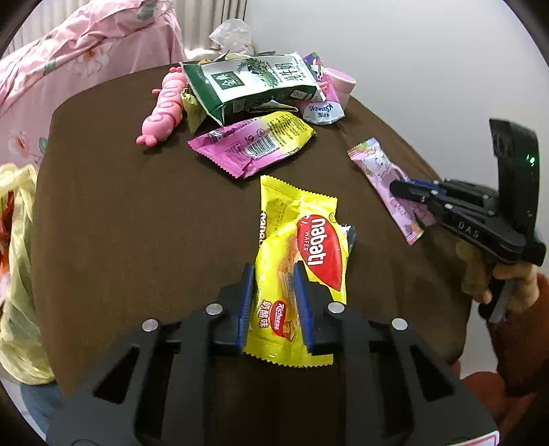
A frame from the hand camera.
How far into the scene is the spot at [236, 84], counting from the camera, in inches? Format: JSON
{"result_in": 6.7}
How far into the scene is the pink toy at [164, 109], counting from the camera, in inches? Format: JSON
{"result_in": 6.5}
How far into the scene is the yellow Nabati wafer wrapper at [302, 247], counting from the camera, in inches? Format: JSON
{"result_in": 5.2}
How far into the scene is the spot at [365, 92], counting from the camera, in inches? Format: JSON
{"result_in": 28.0}
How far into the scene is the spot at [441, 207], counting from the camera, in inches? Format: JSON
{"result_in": 5.1}
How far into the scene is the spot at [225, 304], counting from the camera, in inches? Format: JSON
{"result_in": 3.3}
